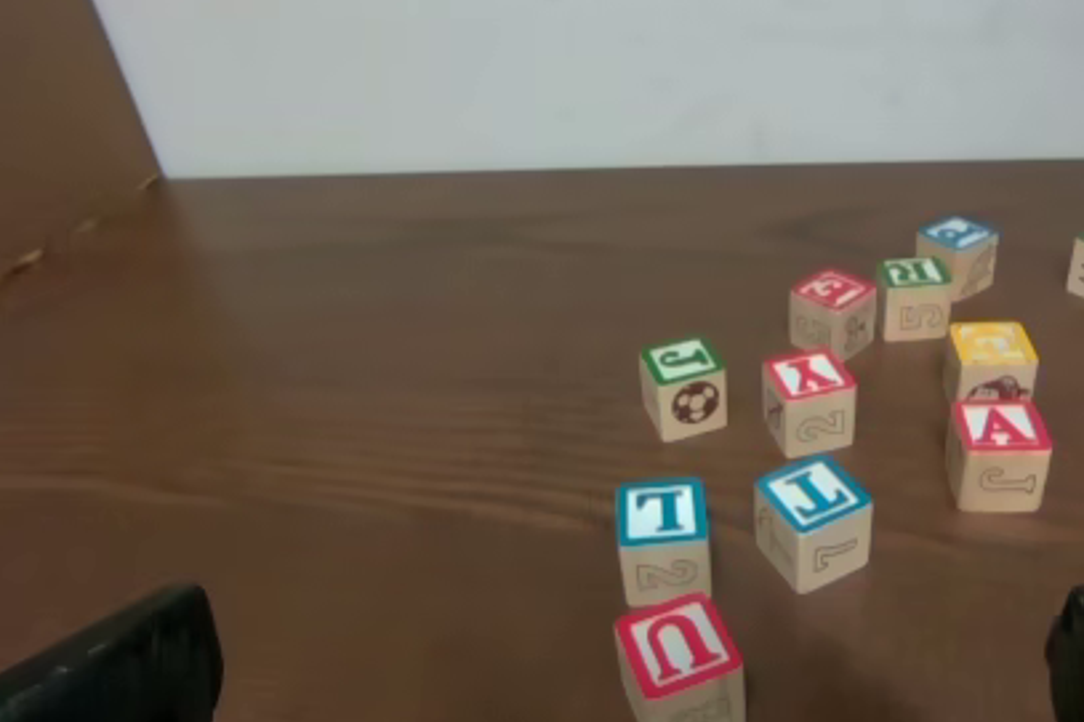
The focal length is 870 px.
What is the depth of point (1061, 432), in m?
0.352
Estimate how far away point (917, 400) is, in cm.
37.7
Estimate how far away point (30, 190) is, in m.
0.607
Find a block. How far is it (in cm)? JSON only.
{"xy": [683, 664], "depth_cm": 24.5}
